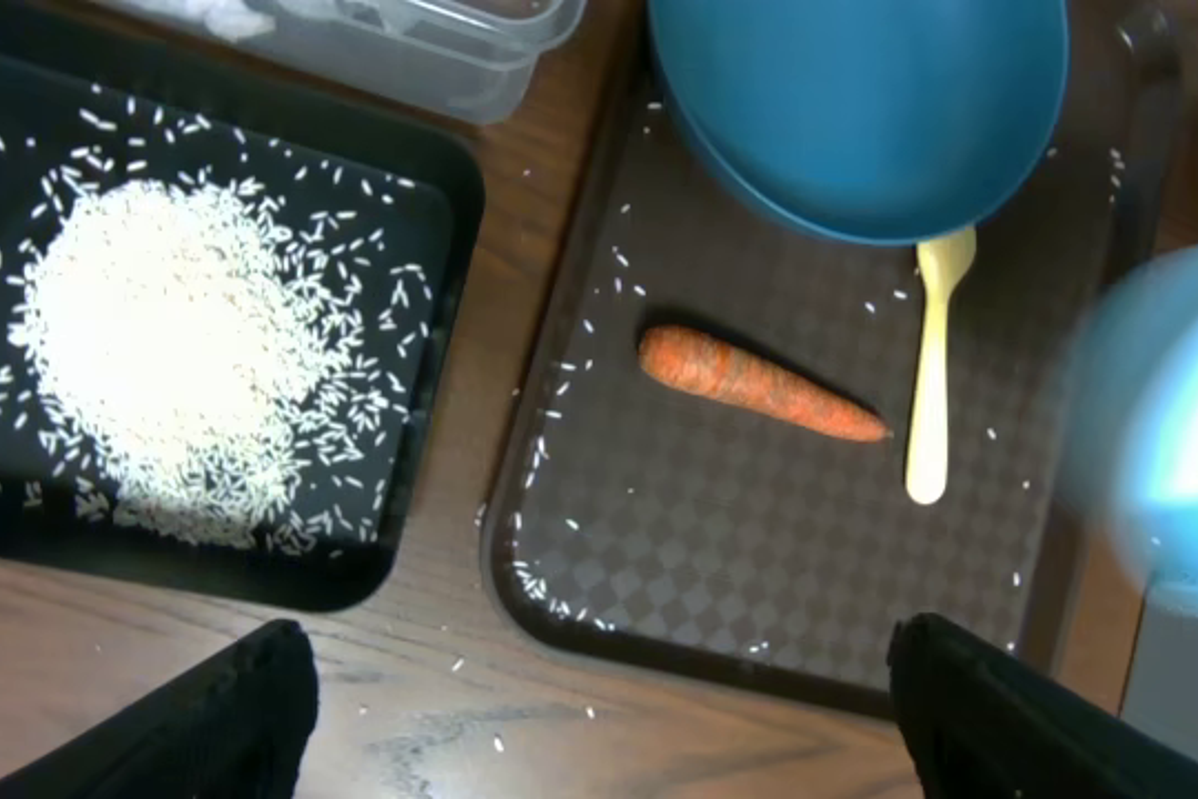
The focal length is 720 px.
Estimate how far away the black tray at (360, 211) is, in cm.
27.9
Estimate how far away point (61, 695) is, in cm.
27.7
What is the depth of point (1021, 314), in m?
0.377
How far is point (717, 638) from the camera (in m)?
0.336
